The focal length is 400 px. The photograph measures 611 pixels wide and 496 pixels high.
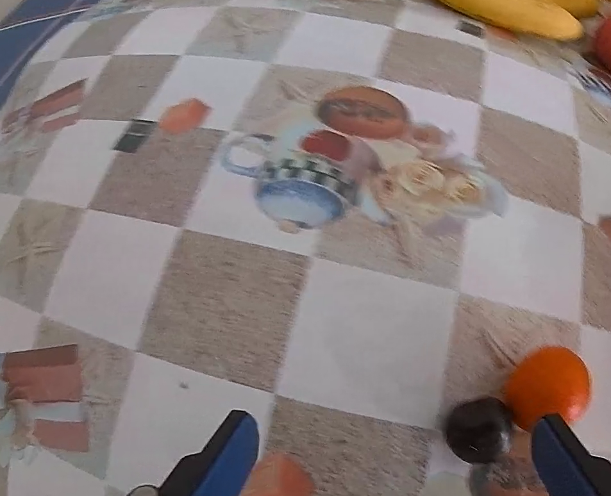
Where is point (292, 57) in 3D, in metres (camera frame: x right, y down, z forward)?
(-0.014, -0.124, 0.236)

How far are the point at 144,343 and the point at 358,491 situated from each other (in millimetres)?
111

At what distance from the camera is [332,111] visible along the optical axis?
0.214 m

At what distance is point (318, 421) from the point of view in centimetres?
14.5

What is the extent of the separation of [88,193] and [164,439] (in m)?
0.142

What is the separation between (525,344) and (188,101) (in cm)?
23.0

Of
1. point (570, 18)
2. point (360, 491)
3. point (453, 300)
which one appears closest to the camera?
point (360, 491)

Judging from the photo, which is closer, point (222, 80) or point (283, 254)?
point (283, 254)

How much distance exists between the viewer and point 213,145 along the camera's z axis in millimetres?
209

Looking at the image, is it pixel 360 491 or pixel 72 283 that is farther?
pixel 72 283

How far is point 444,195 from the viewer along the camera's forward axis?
0.186 m

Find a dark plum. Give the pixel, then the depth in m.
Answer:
[478,435], 0.120 m

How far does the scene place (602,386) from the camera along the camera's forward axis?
0.138 metres

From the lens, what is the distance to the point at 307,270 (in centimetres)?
17.4

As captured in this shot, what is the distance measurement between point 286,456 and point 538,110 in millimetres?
242

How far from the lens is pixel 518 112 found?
209mm

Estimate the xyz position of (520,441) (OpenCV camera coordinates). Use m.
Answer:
(0.089, 0.081, 0.133)

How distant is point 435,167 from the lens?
19.4 centimetres
